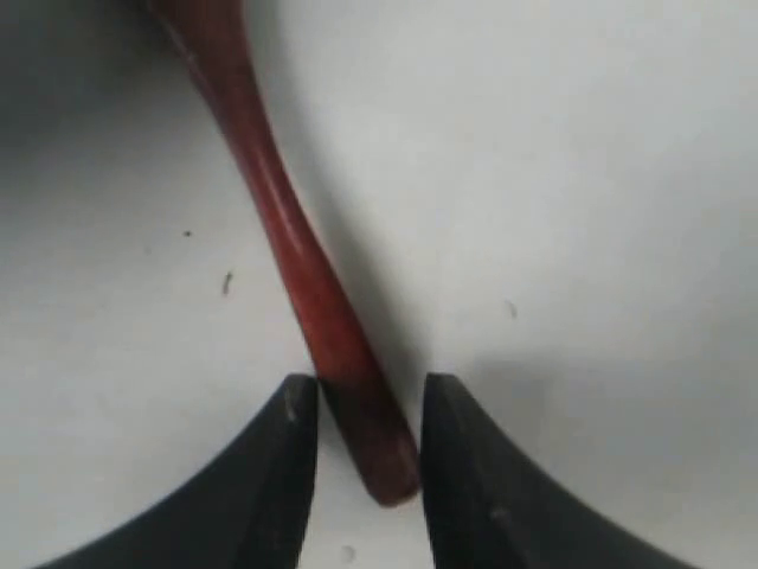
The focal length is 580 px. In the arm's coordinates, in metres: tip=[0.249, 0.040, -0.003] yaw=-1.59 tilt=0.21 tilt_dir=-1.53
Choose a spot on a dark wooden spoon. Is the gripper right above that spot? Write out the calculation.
Dark wooden spoon: pixel (206, 29)
Spot straight below the gripper: (367, 394)
Offset right in the picture ≈ -0.029 m
Offset up in the picture ≈ 0.073 m
Picture right, in the arm's axes = (cos(yaw), sin(yaw)) = (cos(-1.59), sin(-1.59)) = (-0.019, -1.000)
Picture up, in the arm's axes = (-sin(yaw), cos(yaw)) = (1.000, -0.019)
Move = offset right × picture right + offset up × picture up = -0.029 × (-0.019, -1.000) + 0.073 × (1.000, -0.019) = (0.074, 0.028) m
Target = tip + move = (0.249, 0.040) + (0.074, 0.028) = (0.323, 0.068) m
Length of the move = √(0.074² + 0.028²) = 0.079 m
Lined up (within 0.02 m)? 0.079 ≥ 0.02, so no
